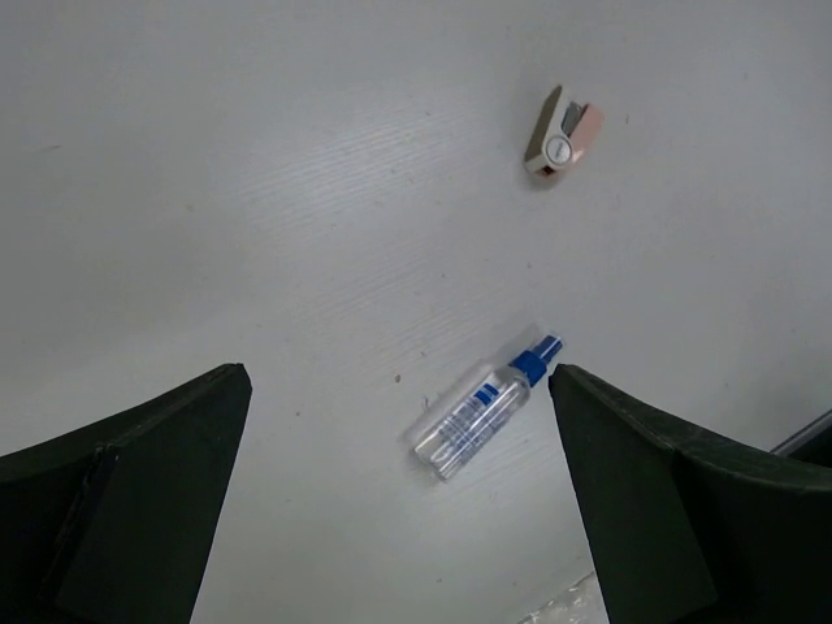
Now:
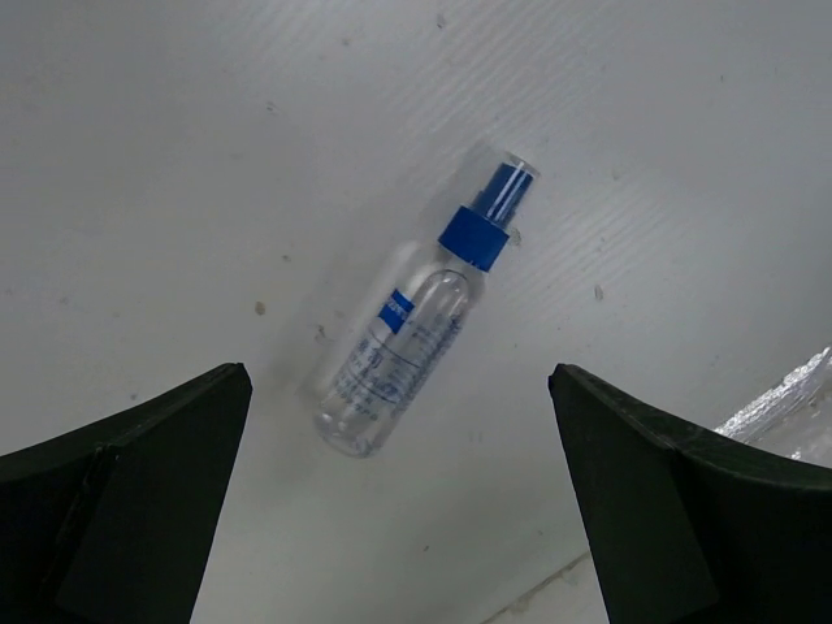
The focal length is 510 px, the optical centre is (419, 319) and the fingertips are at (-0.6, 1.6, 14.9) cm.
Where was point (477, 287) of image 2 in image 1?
[527, 393]
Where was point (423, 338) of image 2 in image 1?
[485, 419]
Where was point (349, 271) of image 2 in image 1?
[452, 370]
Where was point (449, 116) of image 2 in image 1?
[523, 307]
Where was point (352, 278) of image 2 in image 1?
[453, 375]
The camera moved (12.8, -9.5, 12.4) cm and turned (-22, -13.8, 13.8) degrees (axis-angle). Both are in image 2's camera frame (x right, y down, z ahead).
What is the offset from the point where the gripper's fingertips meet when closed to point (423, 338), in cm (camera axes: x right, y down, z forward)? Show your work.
Same point in image 1: (485, 419)
Lens distortion: small
With the camera's turn undone = (485, 419) rotated by (22, 13.8, -13.8) degrees = (617, 186)
Parallax in x = 617 - 423 = 194 px
Pixels from centre = 617 - 419 = 198 px
Depth = (focal length · move right - pixels from centre · move ahead) / parallax = (510 · 12.8 - 198 · 12.4) / 194 = (6528 - 2455.2) / 194 = 4072.8 / 194 = 21.0 cm
Right of the camera = (x - centre x) · depth / focal length = (423 - 419) · 21.0 / 510 = 0.2 cm
Down from the camera = (y - centre y) · depth / focal length = (338 - 319) · 21.0 / 510 = 0.8 cm
Offset = (right, down, depth) - fingertips = (0.2, 0.8, 21.0) - (-0.6, 1.6, 14.9) = (0.8, -0.8, 6.1) cm
Between the fingers? no
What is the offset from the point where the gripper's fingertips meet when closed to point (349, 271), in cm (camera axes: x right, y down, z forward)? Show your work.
Same point in image 1: (452, 370)
Lens distortion: small
With the camera's turn undone = (452, 370) rotated by (22, 13.8, -13.8) degrees = (572, 142)
Parallax in x = 572 - 349 = 223 px
Pixels from centre = 572 - 419 = 153 px
Depth = (focal length · move right - pixels from centre · move ahead) / parallax = (510 · 12.8 - 153 · 12.4) / 223 = (6528 - 1897.2) / 223 = 4630.8 / 223 = 20.8 cm
Right of the camera = (x - centre x) · depth / focal length = (349 - 419) · 20.8 / 510 = -2.9 cm
Down from the camera = (y - centre y) · depth / focal length = (271 - 319) · 20.8 / 510 = -2.0 cm
Offset = (right, down, depth) - fingertips = (-2.9, -2.0, 20.8) - (-0.6, 1.6, 14.9) = (-2.3, -3.6, 5.9) cm
Between the fingers? no
